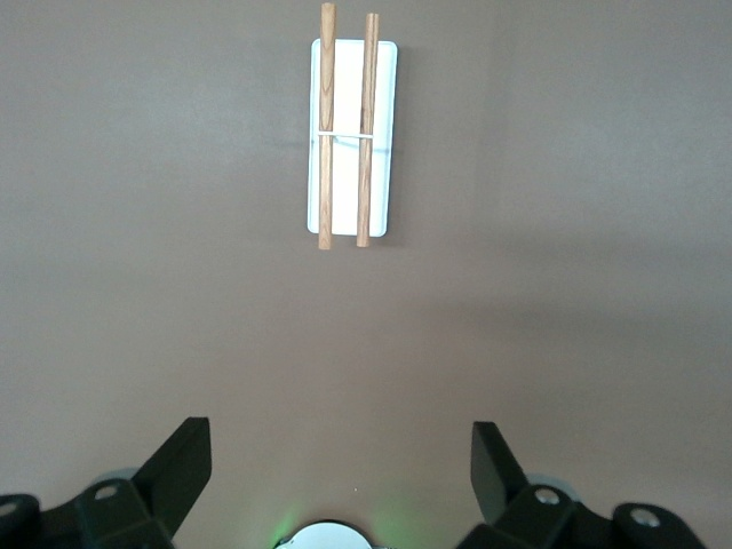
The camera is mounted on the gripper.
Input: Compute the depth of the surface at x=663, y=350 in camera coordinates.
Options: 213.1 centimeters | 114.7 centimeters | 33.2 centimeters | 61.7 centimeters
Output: 61.7 centimeters
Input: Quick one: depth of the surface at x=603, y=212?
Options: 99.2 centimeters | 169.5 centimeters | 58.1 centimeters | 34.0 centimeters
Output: 58.1 centimeters
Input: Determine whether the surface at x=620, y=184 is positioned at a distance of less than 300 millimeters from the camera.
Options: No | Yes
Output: No
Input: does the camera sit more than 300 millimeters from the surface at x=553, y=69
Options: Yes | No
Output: Yes
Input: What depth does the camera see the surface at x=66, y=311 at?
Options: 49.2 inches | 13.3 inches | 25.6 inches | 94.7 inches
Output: 25.6 inches
